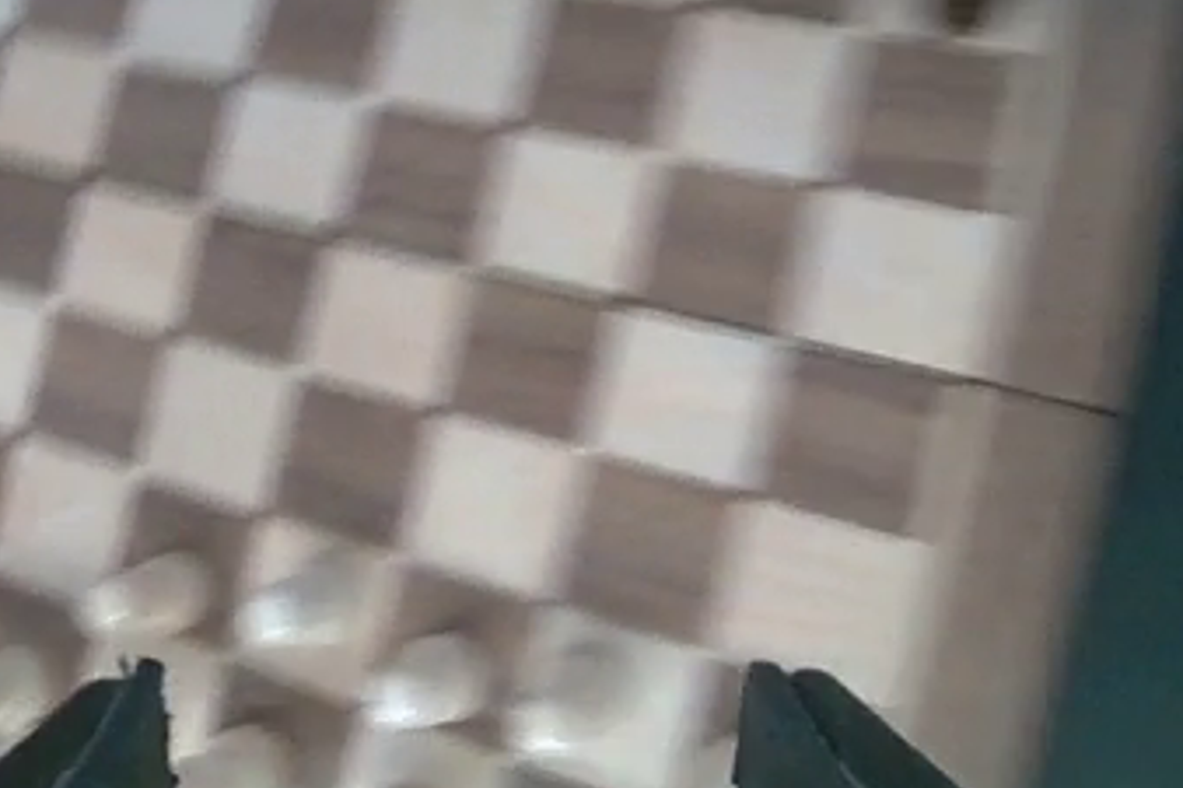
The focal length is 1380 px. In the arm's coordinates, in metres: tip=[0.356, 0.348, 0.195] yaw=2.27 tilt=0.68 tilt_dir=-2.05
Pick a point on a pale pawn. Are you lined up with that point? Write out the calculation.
Pale pawn: at (232, 782)
Going straight down, the gripper lands at: (716, 593)
Offset right in the picture: about -0.091 m
Offset up in the picture: about -0.036 m
Picture right, in the arm's axes = (cos(yaw), sin(yaw)) = (cos(2.27), sin(2.27)) = (-0.644, 0.765)
Picture up, in the arm's axes = (-sin(yaw), cos(yaw)) = (-0.765, -0.644)
Move = offset right * picture right + offset up * picture up = -0.091 * (-0.644, 0.765) + (-0.036) * (-0.765, -0.644) = (0.086, -0.046) m
New position = tip + move = (0.356, 0.348) + (0.086, -0.046) = (0.442, 0.302) m
Length of the move = sqrt(0.086^2 + (-0.046)^2) = 0.098 m
Lined up (within 0.02 m)? 0.098 >= 0.02, so no
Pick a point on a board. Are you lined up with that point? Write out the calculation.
Board: at (488, 162)
Going straight down, the gripper lands at: (716, 593)
Offset right in the picture: about -0.040 m
Offset up in the picture: about 0.082 m
Picture right, in the arm's axes = (cos(yaw), sin(yaw)) = (cos(2.27), sin(2.27)) = (-0.644, 0.765)
Picture up, in the arm's axes = (-sin(yaw), cos(yaw)) = (-0.765, -0.644)
Move = offset right * picture right + offset up * picture up = -0.040 * (-0.644, 0.765) + 0.082 * (-0.765, -0.644) = (-0.037, -0.083) m
New position = tip + move = (0.356, 0.348) + (-0.037, -0.083) = (0.319, 0.265) m
Length of the move = sqrt((-0.037)^2 + (-0.083)^2) = 0.091 m
Lined up (within 0.02 m)? 0.091 >= 0.02, so no
